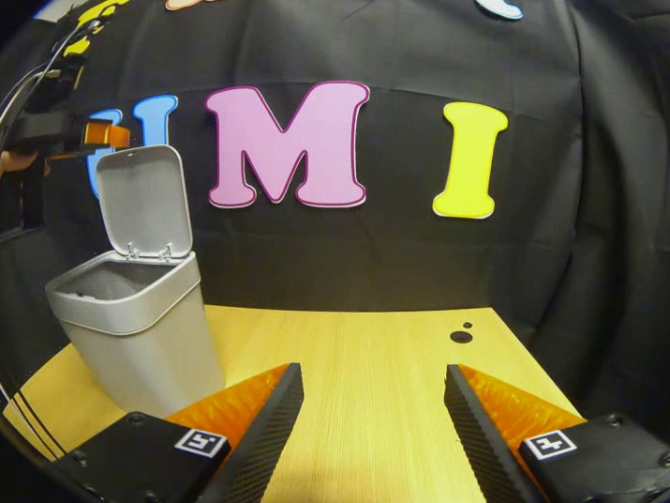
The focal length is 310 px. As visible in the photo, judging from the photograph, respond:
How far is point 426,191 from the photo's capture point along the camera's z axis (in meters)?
0.62

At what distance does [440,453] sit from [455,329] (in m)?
0.39

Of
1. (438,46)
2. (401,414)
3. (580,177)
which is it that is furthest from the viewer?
(580,177)

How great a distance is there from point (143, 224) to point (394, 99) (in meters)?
0.55

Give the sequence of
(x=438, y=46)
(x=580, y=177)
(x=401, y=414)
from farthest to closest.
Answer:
1. (x=580, y=177)
2. (x=438, y=46)
3. (x=401, y=414)

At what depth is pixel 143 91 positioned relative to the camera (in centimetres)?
51.5

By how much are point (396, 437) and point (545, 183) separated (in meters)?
0.74

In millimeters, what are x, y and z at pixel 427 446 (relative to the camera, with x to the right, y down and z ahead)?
(131, 336, 345)

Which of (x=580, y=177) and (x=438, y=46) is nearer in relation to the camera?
(x=438, y=46)

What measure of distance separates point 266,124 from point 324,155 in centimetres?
14.7

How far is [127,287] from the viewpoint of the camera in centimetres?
44.9

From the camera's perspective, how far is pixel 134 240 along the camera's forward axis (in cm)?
42.6

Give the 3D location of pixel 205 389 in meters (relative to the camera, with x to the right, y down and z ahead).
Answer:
(-0.218, 0.254, 0.408)

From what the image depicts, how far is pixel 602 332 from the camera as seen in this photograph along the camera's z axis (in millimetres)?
542

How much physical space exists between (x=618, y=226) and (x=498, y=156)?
0.40m

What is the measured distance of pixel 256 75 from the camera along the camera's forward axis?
0.53 metres

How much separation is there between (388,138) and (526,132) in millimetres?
358

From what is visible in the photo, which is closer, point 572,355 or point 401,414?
point 401,414

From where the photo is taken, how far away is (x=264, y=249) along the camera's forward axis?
692 millimetres

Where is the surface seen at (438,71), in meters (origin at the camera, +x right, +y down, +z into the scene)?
(0.216, -0.455, 0.521)

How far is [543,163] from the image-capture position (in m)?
0.59

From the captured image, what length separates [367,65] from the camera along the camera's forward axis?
20.46 inches

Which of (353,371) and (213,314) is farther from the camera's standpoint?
(213,314)
